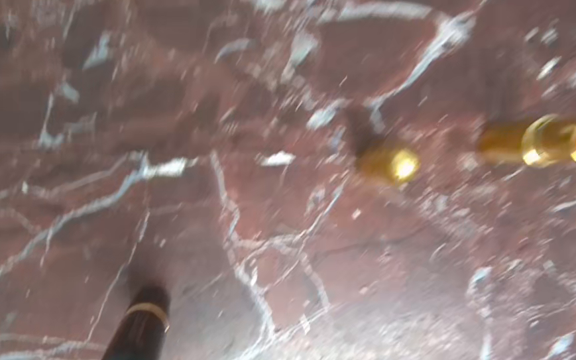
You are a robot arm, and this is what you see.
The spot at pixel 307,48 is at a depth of twenty-two centimetres.
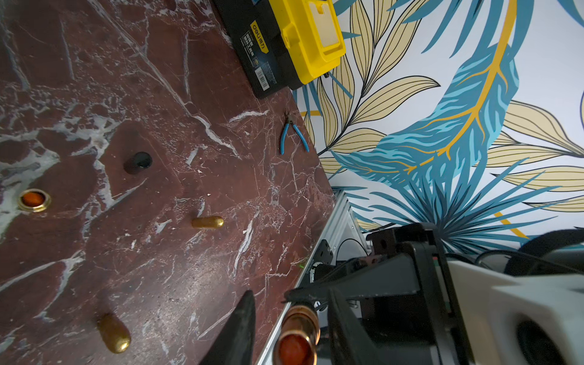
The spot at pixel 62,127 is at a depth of twenty-three centimetres.
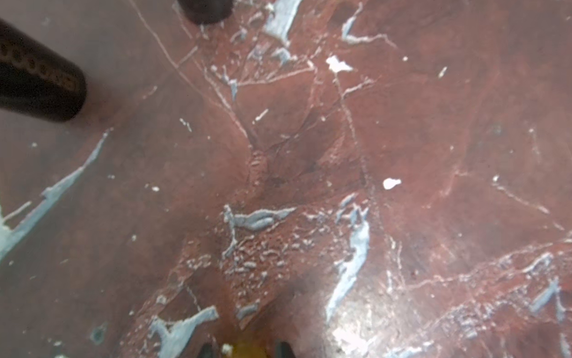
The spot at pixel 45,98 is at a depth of eight centimetres.
